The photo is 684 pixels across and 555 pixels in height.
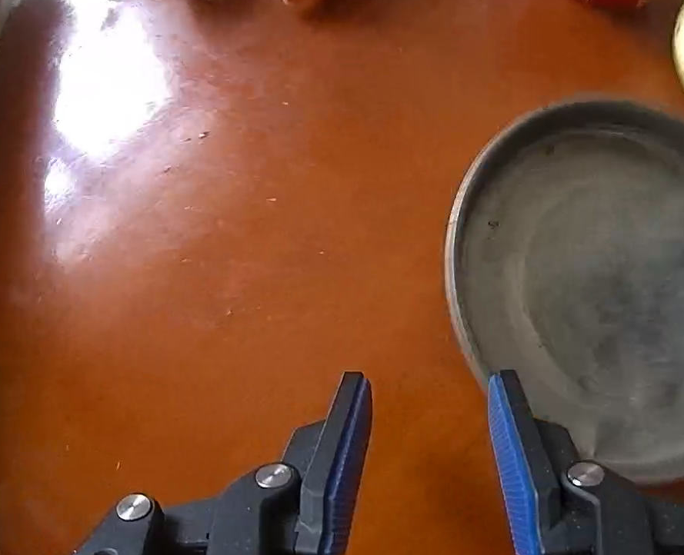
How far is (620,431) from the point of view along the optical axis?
0.434ft

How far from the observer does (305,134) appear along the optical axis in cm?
18.2

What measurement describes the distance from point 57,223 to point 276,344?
121 mm

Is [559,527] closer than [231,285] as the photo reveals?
Yes

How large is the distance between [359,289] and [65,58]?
22.5cm

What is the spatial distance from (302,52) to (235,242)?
3.66 inches

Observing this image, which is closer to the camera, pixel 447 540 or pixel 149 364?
pixel 447 540

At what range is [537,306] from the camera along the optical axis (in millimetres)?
149

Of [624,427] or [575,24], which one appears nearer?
[624,427]

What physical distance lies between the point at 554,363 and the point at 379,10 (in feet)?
0.576

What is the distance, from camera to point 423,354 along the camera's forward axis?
0.152m

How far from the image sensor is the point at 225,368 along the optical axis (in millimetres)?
159

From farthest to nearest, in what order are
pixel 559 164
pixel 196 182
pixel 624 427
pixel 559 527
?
pixel 196 182, pixel 559 164, pixel 624 427, pixel 559 527

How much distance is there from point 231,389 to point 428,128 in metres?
0.122

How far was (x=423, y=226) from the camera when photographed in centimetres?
16.5

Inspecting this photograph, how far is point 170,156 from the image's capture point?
7.38 inches

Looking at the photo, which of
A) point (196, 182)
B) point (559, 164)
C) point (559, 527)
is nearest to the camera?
point (559, 527)

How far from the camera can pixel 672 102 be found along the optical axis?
17.0 cm

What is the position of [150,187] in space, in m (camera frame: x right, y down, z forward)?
(-0.081, -0.036, 0.184)

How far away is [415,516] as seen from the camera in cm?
13.7

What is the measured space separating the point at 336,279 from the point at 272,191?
4.3cm

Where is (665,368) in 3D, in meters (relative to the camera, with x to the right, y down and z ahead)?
(0.113, 0.034, 0.137)

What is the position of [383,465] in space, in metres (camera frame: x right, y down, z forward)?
(0.012, 0.061, 0.144)
